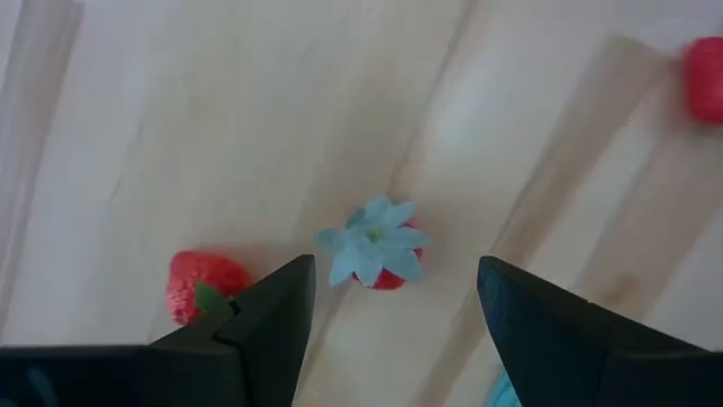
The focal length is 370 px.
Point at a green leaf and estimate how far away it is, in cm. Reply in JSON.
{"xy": [209, 297], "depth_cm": 13.8}
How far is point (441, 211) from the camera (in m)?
0.17
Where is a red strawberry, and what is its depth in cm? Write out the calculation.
Position in the image: (197, 266)
Edge pixels: (166, 298), (228, 260)
Size in pixels = sqrt((228 - 166)^2 + (298 - 260)^2) = 73 px
Physical size ≈ 2.7 cm
Depth = focal length * physical size / size in pixels = 370 * 2.7 / 73 = 13.7 cm
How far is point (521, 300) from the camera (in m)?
0.08
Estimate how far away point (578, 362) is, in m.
0.06
